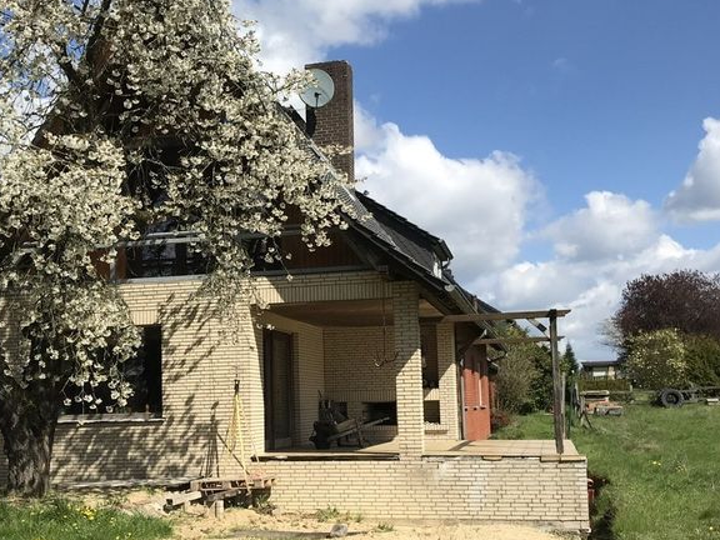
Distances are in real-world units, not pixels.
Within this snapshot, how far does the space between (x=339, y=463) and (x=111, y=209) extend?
17.8 feet

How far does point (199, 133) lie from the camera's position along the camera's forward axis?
1254 cm

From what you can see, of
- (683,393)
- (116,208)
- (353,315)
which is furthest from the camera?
(683,393)

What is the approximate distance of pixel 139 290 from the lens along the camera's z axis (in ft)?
49.4

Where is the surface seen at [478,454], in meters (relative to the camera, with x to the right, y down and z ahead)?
(1.74, 2.74, 13.53)

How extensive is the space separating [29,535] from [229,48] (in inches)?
265

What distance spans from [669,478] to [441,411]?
478cm

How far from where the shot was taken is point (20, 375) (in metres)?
12.4

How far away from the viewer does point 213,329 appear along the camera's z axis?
14.8 meters

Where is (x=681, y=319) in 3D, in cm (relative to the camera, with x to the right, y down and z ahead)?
(2188, 345, 6405)

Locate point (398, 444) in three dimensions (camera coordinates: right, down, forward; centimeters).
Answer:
(59, 271, 1408)

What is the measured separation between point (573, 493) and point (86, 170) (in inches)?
312

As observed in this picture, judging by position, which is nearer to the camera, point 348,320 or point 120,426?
point 120,426

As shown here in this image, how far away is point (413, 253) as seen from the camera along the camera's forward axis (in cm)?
1635

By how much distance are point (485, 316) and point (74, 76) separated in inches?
290

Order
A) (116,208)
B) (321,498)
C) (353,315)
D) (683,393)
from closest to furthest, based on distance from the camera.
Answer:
(116,208)
(321,498)
(353,315)
(683,393)

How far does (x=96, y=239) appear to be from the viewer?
36.1 ft

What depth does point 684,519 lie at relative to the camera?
46.3ft

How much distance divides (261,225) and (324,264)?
2.69m

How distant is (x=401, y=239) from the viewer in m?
17.2

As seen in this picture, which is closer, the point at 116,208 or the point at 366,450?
the point at 116,208

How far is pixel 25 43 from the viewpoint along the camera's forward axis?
10777 millimetres
